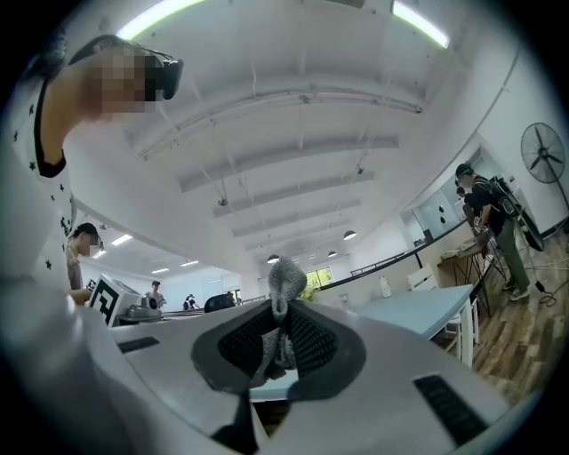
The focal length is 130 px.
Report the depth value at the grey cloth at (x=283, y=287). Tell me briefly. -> The distance between the lens and the grey cloth at (x=283, y=287) is 0.10 meters.
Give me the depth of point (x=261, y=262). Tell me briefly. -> Point (x=261, y=262) appears at a camera distance of 6.79 meters.
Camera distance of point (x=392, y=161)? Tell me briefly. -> The estimated depth of point (x=392, y=161) from the camera is 3.23 meters.
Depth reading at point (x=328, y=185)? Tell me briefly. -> Point (x=328, y=185) lies at roughly 3.88 meters from the camera.
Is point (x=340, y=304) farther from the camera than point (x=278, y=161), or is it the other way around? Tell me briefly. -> Between point (x=340, y=304) and point (x=278, y=161), the greater distance from the camera belongs to point (x=278, y=161).
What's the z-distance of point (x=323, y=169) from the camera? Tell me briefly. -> In this image, the depth of point (x=323, y=169) is roughly 3.39 meters.
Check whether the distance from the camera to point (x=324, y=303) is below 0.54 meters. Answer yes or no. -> No
